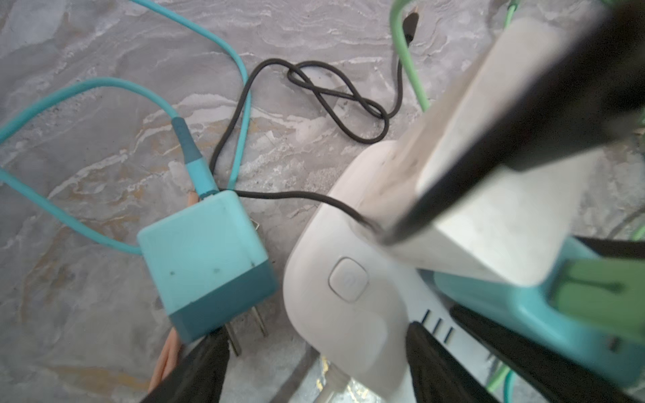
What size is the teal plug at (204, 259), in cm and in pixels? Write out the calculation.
Physical size ≈ 4.4 cm
Endpoints: (181, 210), (233, 317)
Size in the image = √((233 − 181)² + (317 − 210)²) = 119 px
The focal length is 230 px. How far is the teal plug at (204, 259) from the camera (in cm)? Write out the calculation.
Depth = focal length × physical size ÷ size in the image = 230 × 4.4 ÷ 119 = 8.5 cm
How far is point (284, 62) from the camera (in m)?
0.139
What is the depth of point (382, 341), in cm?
9.5
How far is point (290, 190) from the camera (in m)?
0.130
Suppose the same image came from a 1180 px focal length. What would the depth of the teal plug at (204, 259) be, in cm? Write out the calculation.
Depth = focal length × physical size ÷ size in the image = 1180 × 4.4 ÷ 119 = 43.6 cm
